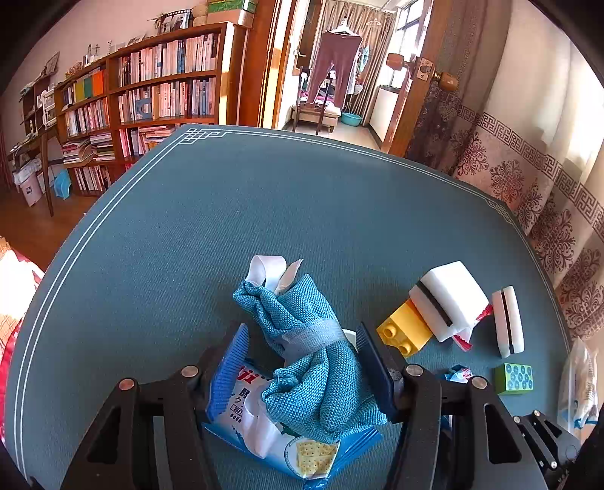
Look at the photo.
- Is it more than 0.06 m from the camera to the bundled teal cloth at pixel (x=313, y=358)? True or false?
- true
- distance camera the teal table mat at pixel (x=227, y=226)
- Close to 21.5 cm.
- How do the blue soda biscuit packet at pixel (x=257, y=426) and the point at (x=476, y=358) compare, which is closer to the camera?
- That's the blue soda biscuit packet at pixel (x=257, y=426).
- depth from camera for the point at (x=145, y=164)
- Somewhere near 27.0 cm.
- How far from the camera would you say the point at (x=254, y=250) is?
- 20.3 cm.
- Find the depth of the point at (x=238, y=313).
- It's roughly 16.4 cm from the lens.
